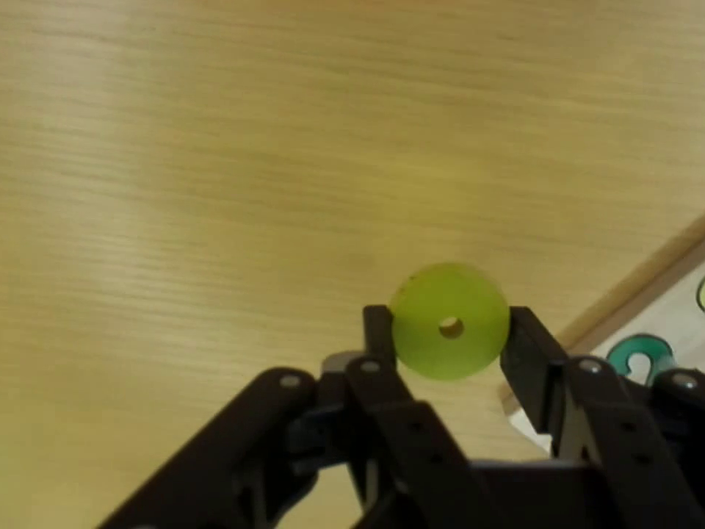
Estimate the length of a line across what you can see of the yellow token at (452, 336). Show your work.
Actual span: about 3.5 cm
Edges: (443, 263), (458, 379)
Apparent span = sqrt((458 - 443)^2 + (379 - 263)^2) = 117 px
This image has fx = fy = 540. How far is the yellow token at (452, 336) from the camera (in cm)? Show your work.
Distance from the camera = focal length * actual span / apparent span = 540 * 3.5 / 117 = 16.2 cm
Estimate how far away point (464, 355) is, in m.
0.161
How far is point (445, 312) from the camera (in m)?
0.158
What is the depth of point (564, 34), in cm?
19.1
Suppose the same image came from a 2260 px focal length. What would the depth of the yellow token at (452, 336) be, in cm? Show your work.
Distance from the camera = focal length * actual span / apparent span = 2260 * 3.5 / 117 = 67.6 cm
